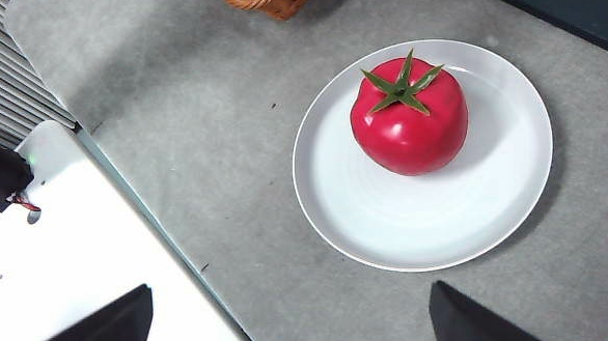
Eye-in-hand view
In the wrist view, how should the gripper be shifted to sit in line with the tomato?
75 mm right and 6 mm up in the gripper's own frame.
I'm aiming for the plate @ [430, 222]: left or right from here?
That's right.
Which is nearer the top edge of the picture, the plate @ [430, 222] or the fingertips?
The plate @ [430, 222] is closer to the top edge than the fingertips.
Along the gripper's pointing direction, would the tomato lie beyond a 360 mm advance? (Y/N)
N.
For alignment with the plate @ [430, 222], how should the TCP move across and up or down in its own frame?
To center the plate @ [430, 222] on the tool axis, the gripper moves 99 mm right and 74 mm down.
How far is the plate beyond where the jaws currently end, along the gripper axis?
199 mm more.
